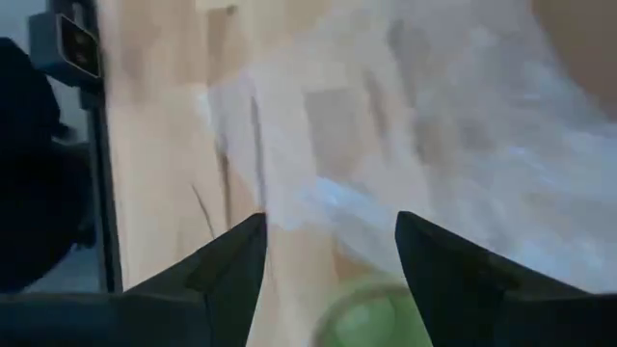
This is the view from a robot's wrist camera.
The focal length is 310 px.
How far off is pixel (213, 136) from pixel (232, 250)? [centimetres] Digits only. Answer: 22.9
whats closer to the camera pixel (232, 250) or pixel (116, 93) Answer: pixel (232, 250)
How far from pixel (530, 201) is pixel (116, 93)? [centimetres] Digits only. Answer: 38.8
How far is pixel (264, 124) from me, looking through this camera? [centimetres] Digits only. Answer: 28.6
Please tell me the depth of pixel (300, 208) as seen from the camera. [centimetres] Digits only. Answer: 27.4
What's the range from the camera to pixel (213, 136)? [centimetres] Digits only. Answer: 28.5
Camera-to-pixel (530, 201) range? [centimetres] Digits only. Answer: 26.8
